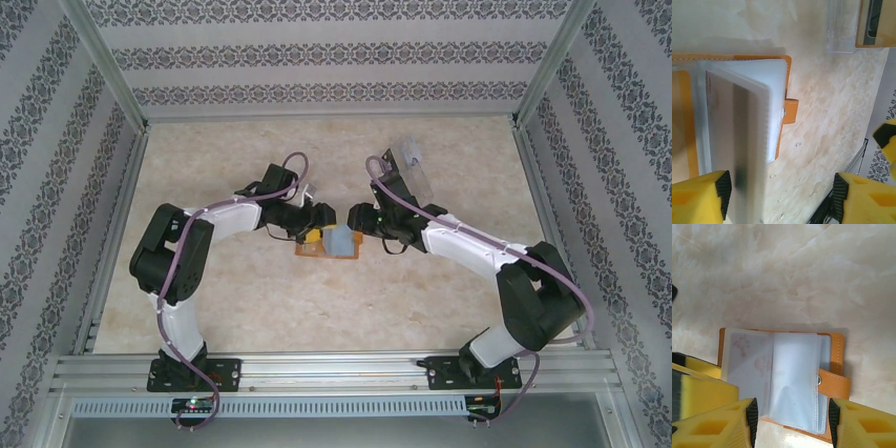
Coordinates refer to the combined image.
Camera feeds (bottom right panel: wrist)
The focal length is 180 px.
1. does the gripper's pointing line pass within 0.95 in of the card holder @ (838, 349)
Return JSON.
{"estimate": false}
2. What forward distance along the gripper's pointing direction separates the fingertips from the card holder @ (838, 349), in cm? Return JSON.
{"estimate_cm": 7.8}
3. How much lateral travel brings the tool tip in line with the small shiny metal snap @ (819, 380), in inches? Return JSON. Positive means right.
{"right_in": 1.0}
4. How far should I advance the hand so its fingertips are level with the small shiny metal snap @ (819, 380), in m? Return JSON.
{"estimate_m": 0.065}
